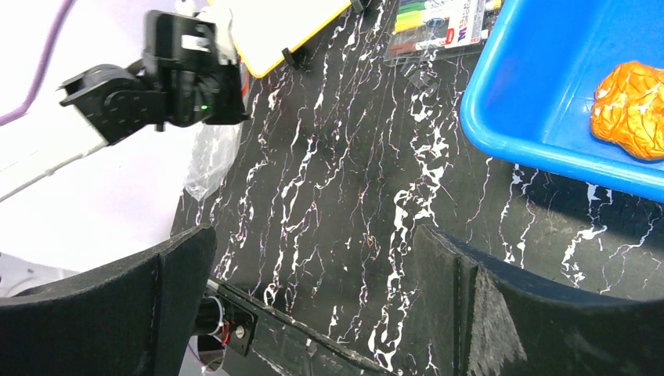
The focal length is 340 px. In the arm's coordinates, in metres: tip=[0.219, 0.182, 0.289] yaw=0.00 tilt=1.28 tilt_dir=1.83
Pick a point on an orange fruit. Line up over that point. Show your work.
Orange fruit: pixel (630, 110)
Spot straight below the gripper: (489, 267)
Offset right in the picture ≈ 0.138 m
Offset up in the picture ≈ 0.122 m
Picture right, in the arm's axes = (cos(yaw), sin(yaw)) = (cos(0.00), sin(0.00)) = (1.000, 0.000)
Picture up, in the arm's axes = (-sin(yaw), cos(yaw)) = (0.000, 1.000)
Move = offset right × picture right + offset up × picture up = 0.138 × (1.000, 0.000) + 0.122 × (0.000, 1.000) = (0.138, 0.122) m
Goal = tip + move = (0.219, 0.182) + (0.138, 0.122) = (0.357, 0.304) m
Length of the move = √(0.138² + 0.122²) = 0.184 m
Lined up before the move (within 0.02 m)? 0.184 ≥ 0.02, so no
